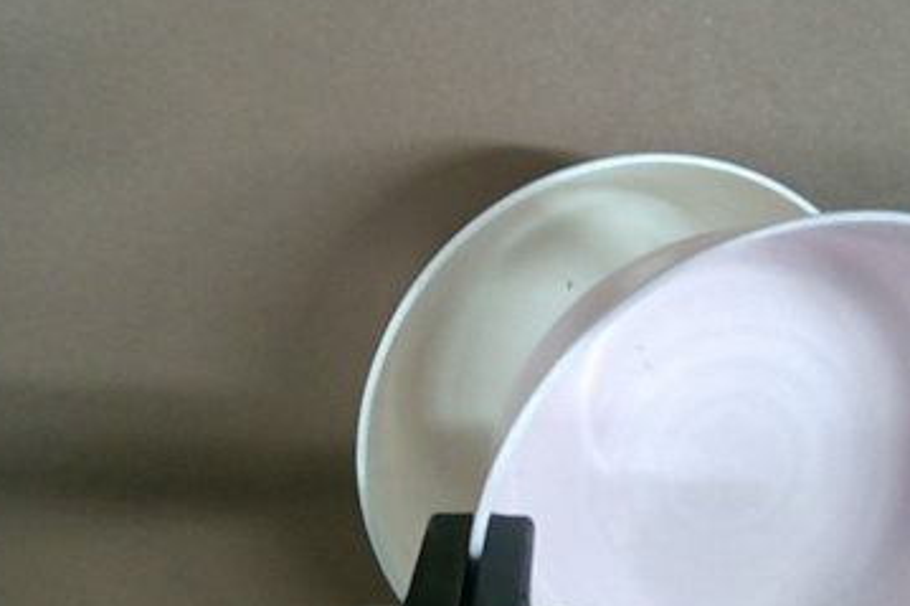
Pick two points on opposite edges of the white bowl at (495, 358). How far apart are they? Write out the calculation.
True size ≈ 10.5 cm
Opposite edges: (359, 479), (706, 157)
Size in pixels = √((706 − 359)² + (479 − 157)²) = 473 px
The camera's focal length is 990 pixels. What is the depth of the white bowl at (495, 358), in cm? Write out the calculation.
Distance = focal length × true size ÷ size in pixels = 990 × 10.5 ÷ 473 = 22.0 cm
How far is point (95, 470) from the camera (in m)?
0.216
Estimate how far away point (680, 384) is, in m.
0.194
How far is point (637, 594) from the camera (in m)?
0.200
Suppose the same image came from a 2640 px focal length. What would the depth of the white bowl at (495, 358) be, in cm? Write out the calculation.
Distance = focal length × true size ÷ size in pixels = 2640 × 10.5 ÷ 473 = 58.6 cm
